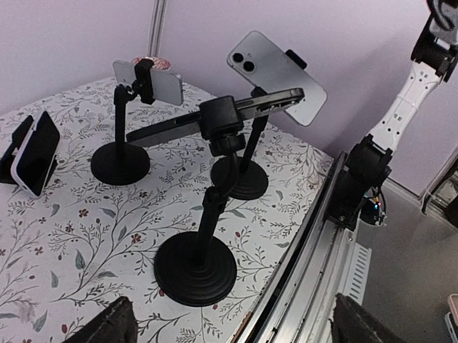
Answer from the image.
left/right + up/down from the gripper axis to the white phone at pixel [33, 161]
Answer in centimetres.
Left by 32 centimetres, then down by 3 centimetres.

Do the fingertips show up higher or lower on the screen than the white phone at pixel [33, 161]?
Lower.

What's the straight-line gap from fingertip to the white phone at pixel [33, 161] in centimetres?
40 centimetres.

